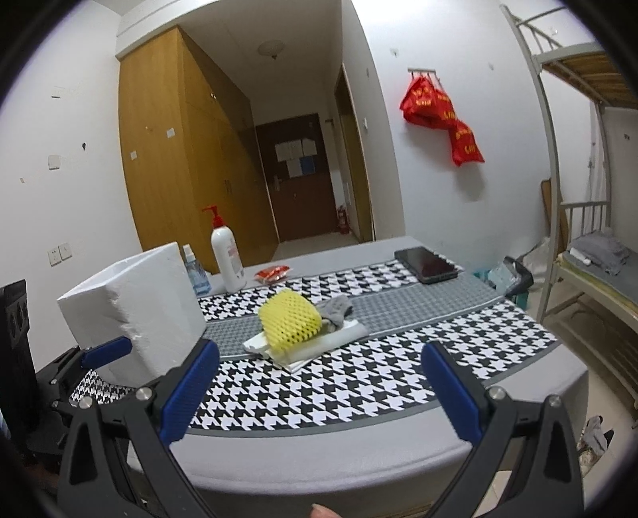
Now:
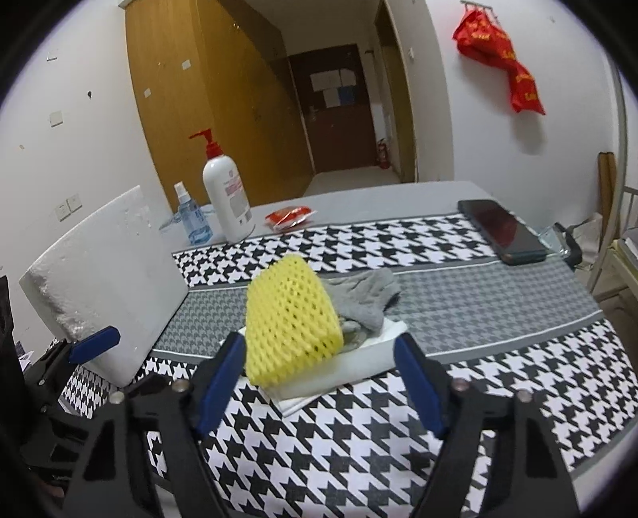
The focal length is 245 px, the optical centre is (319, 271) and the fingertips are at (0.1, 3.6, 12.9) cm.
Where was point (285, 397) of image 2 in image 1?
[292, 361]
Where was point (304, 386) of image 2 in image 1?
[302, 352]
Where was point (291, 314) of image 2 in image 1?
[292, 313]
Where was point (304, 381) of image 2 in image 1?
[302, 350]
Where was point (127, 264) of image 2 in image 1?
[171, 296]
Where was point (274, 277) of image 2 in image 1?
[276, 301]
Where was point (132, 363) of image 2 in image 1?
[171, 365]
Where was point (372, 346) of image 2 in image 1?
[338, 332]
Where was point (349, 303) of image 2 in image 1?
[322, 312]
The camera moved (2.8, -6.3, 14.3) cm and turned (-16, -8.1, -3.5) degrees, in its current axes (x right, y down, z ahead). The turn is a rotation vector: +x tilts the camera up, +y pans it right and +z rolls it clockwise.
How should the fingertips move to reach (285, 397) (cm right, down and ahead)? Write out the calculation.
Match in image 1: (292, 361)
Lens distortion: significant, but it mostly cancels in the depth
Without the rotation = (292, 361) rotated by (16, 8.1, 3.5) degrees = (324, 288)
Parallax in y = 288 - 397 = -109 px
Pixels from centre = 288 - 271 = 17 px
Depth = (focal length · move down - pixels from centre · move ahead) / parallax = (245 · (-6.3) - 17 · 14.3) / (-109) = (-1543.5 - 243.1) / (-109) = -1786.6 / (-109) = 16.4 cm
Right of the camera ≈ -2.5 cm
Down from the camera ≈ 9.4 cm
Offset = (right, down, depth) - fingertips = (-2.5, 9.4, 16.4) - (0.1, 3.6, 12.9) = (-2.6, 5.8, 3.5) cm
Between the fingers? no
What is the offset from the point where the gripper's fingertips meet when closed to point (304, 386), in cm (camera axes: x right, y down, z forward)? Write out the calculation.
Match in image 1: (302, 352)
Lens distortion: small
Without the rotation = (302, 352) rotated by (16, 8.1, 3.5) degrees = (334, 281)
Parallax in y = 281 - 386 = -105 px
Pixels from centre = 281 - 271 = 10 px
Depth = (focal length · move down - pixels from centre · move ahead) / parallax = (245 · (-6.3) - 10 · 14.3) / (-105) = (-1543.5 - 143) / (-105) = -1686.5 / (-105) = 16.1 cm
Right of the camera ≈ -1.1 cm
Down from the camera ≈ 8.3 cm
Offset = (right, down, depth) - fingertips = (-1.1, 8.3, 16.1) - (0.1, 3.6, 12.9) = (-1.2, 4.7, 3.2) cm
Between the fingers? no
